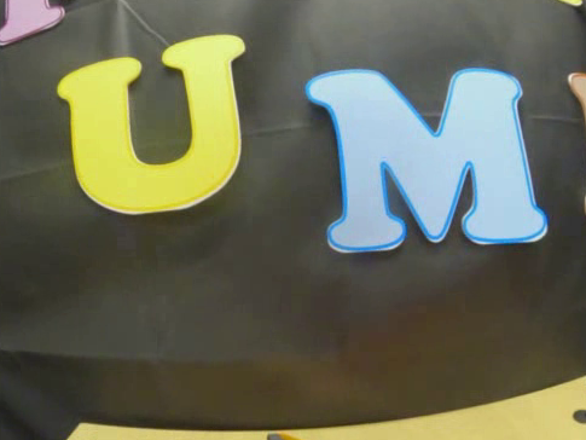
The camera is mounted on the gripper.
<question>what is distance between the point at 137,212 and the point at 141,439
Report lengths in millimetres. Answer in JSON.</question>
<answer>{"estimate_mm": 495}</answer>
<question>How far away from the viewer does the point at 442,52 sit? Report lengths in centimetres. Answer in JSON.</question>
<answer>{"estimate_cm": 63.0}</answer>
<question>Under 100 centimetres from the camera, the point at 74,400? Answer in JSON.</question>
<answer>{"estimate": true}</answer>
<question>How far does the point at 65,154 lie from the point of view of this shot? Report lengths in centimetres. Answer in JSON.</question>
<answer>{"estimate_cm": 62.3}</answer>
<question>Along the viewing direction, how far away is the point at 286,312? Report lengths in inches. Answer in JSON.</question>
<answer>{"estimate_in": 24.2}</answer>
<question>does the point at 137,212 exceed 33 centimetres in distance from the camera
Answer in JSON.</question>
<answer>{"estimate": true}</answer>
